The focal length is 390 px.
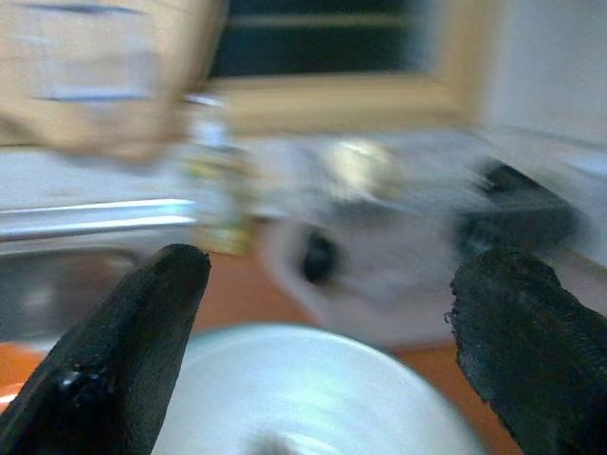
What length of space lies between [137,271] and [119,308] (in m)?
0.015

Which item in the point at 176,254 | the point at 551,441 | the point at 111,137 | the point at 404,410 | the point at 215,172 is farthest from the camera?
the point at 111,137

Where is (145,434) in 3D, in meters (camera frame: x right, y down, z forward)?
(-0.029, 0.039, 0.070)

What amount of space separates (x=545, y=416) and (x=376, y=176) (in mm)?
395

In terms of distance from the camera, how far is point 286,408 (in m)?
0.204

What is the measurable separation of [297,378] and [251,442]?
0.126 ft

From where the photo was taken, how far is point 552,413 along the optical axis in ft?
0.215

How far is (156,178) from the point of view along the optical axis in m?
0.552

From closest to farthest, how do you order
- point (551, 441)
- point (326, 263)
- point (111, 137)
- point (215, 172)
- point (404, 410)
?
point (551, 441) < point (404, 410) < point (326, 263) < point (215, 172) < point (111, 137)

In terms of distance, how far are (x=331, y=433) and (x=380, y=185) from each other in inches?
12.12

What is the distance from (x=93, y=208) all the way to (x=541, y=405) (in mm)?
602

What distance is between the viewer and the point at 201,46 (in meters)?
0.510

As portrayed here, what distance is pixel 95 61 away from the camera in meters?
0.466

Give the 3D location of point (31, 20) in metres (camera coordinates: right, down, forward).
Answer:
(-0.319, -0.241, 0.447)

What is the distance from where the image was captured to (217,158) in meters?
0.436

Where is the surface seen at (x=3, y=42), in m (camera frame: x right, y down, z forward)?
(-0.359, -0.219, 0.456)

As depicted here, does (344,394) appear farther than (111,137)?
No

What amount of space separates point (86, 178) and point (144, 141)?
109mm

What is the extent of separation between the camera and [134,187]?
0.553 metres

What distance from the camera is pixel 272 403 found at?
20.6 centimetres

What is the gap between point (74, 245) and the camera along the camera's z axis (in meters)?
0.495

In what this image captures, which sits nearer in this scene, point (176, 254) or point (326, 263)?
point (176, 254)

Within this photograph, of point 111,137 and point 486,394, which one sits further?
point 111,137
